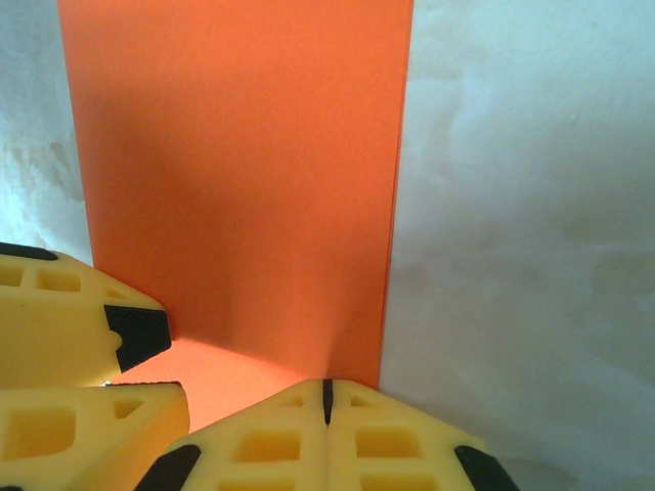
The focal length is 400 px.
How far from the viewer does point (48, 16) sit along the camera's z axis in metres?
0.128

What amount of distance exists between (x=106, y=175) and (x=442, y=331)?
0.361 ft

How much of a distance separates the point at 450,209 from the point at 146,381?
11.9 cm

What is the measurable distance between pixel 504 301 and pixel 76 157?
14.1 centimetres

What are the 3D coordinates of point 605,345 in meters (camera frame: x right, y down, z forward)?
(0.043, 0.015, 0.061)

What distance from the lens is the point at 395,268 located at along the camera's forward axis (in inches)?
3.10

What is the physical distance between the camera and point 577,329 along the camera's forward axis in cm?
6.3

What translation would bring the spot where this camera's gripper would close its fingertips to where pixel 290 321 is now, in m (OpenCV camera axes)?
(-0.010, -0.018, 0.003)

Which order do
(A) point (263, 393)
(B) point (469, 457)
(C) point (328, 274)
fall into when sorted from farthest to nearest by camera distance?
(A) point (263, 393) → (C) point (328, 274) → (B) point (469, 457)

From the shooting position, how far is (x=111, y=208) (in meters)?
0.127

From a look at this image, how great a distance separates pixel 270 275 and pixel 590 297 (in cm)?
6.4

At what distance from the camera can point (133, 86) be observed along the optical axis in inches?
4.28

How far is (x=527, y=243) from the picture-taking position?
0.212ft

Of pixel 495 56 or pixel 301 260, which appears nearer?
pixel 495 56

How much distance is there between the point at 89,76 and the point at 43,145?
0.049 m

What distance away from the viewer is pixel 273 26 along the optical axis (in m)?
0.081

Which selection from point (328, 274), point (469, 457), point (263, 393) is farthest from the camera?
point (263, 393)

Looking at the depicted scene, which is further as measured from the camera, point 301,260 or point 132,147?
point 132,147

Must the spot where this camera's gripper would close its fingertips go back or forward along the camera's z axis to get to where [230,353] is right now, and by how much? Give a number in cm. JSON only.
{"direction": "forward", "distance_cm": 1.8}

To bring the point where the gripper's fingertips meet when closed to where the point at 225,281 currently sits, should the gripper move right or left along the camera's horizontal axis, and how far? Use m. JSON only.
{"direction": "left", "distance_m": 0.027}

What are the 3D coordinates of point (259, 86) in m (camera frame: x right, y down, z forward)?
(-0.015, -0.035, 0.086)

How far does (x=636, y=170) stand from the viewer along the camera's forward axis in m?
0.055

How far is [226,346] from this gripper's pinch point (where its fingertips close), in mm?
35

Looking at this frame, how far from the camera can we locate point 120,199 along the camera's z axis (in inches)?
4.87

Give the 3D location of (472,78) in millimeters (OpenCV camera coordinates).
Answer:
(23, -27, 64)

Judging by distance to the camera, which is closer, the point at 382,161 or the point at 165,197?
the point at 382,161

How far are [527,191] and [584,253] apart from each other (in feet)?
0.041
